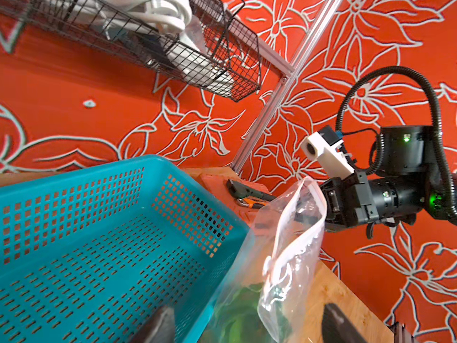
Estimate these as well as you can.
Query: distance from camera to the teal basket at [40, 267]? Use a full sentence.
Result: Seen from the camera, the teal basket at [40, 267] lies at a depth of 12.5 inches.
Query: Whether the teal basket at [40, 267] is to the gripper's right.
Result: No.
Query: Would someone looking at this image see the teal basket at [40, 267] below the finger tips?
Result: No.
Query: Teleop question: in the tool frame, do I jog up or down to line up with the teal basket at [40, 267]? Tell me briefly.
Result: Move the gripper down.
